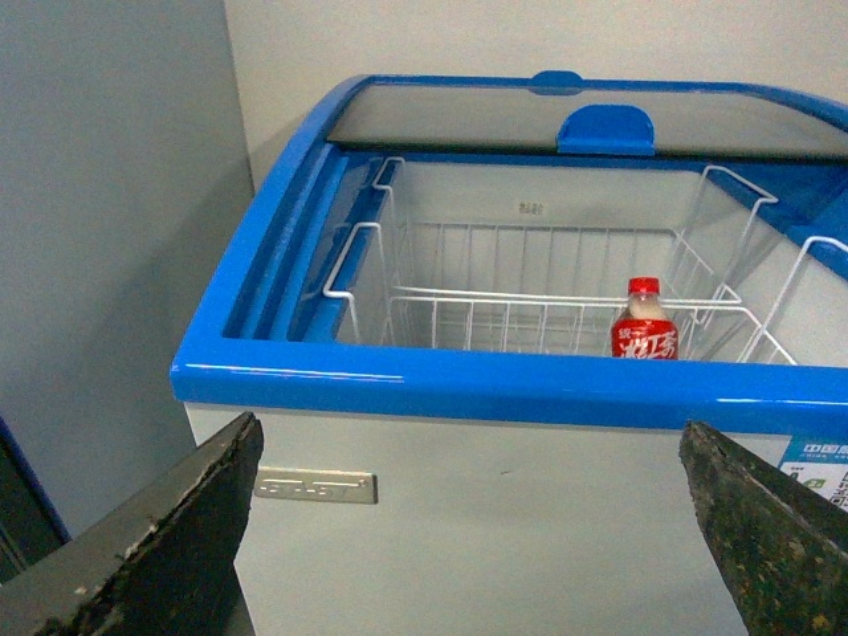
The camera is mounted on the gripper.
- how much to nudge the hand left or right for the fridge near (x=530, y=386)
- 4.1 cm right.
- Suppose you drive the end effector forward by 20 cm. Would you still come up short of the drink near (x=644, y=323)? Write 1 for yes and 0 for no.
- 1
- Is the drink near (x=644, y=323) on the left or right of the gripper as seen in the photo?
- Right.
